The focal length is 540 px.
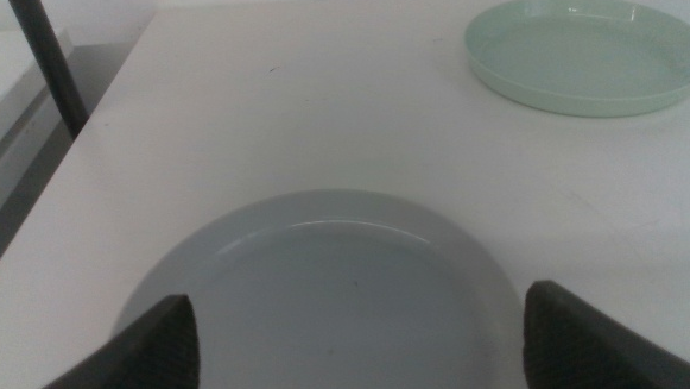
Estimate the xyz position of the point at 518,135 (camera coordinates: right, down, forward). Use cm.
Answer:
(12.2, -4.2, 38.0)

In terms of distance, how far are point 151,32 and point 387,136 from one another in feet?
1.07

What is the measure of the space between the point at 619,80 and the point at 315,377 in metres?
0.34

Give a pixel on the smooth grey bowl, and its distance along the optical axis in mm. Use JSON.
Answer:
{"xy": [323, 290], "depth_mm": 276}

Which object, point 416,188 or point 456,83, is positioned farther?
point 456,83

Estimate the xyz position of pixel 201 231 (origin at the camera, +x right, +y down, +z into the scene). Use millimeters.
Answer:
(-82, 21, 309)

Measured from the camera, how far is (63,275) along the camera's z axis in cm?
30.2

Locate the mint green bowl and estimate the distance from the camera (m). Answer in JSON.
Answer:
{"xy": [586, 52], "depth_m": 0.471}

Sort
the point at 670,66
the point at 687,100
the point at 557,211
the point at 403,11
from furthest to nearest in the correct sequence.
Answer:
the point at 403,11 > the point at 670,66 > the point at 687,100 > the point at 557,211

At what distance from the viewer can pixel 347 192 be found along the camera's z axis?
1.069 feet

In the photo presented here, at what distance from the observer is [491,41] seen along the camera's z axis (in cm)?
49.3

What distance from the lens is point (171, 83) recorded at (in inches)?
18.44

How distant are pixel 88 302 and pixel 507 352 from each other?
212mm

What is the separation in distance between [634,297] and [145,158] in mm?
316

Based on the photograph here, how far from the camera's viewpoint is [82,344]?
0.27m

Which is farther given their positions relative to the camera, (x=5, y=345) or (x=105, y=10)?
(x=105, y=10)

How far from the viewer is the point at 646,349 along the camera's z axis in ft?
0.28

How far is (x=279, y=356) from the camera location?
0.819 feet

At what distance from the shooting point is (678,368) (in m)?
0.08
